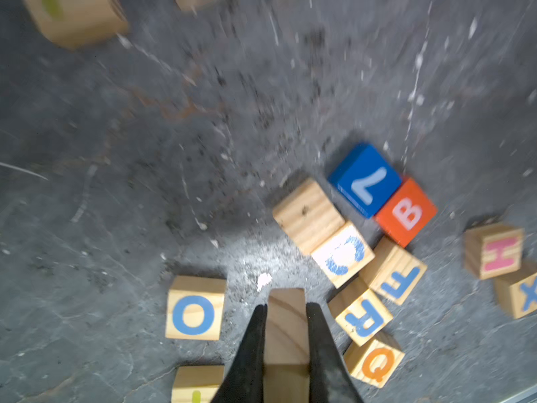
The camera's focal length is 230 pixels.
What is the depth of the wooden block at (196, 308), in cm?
12.5
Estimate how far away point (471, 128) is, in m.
0.144
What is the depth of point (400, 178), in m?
0.128
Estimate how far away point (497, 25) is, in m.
0.133
